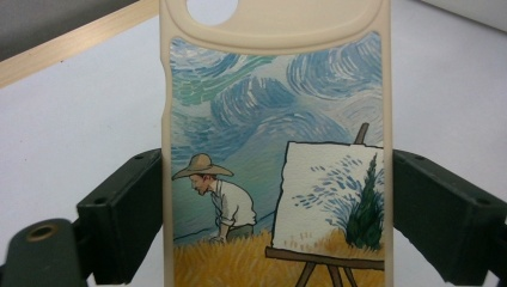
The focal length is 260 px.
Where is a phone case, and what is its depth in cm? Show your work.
Position in the image: (276, 145)
Edge pixels: (162, 143), (390, 142)
Apparent size = √((390 - 162)² + (143 - 142)²) = 228 px
Physical size ≈ 7.1 cm
Depth = focal length · physical size / apparent size = 260 · 7.1 / 228 = 8.1 cm
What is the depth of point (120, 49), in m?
0.31
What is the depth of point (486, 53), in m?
0.26
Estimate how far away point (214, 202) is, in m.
0.08
